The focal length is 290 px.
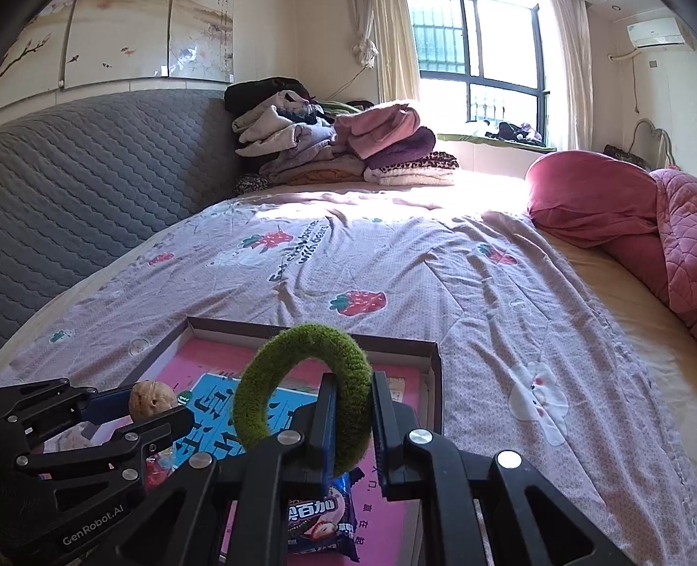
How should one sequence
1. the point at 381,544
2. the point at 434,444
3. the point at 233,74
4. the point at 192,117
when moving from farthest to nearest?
the point at 233,74, the point at 192,117, the point at 381,544, the point at 434,444

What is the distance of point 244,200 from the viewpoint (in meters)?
0.958

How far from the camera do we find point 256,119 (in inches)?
45.32

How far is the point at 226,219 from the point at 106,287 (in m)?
0.383

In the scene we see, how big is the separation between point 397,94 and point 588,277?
7.503ft

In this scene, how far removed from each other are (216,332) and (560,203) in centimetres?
74.5

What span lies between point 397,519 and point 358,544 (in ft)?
0.101

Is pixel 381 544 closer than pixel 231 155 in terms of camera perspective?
Yes

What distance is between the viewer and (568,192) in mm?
519

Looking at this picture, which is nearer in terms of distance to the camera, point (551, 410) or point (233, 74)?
point (551, 410)

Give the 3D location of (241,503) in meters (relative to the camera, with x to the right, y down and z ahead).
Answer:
(-0.025, 0.050, 0.049)

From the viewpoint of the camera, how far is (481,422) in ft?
0.668

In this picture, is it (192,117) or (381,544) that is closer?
(381,544)

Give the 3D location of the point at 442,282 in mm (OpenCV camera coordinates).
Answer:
(137, -2, 407)

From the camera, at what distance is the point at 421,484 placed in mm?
61

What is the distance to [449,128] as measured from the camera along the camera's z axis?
8.102 feet

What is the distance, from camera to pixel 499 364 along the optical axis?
0.255m

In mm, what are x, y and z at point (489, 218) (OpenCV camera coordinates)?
(321, -153, 600)

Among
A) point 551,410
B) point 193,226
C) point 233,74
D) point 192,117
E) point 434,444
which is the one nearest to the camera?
point 434,444

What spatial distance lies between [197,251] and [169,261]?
0.221 ft

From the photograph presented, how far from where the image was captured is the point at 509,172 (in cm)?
226.8

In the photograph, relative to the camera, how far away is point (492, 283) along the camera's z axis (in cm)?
38.4

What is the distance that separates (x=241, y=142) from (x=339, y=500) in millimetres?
1371
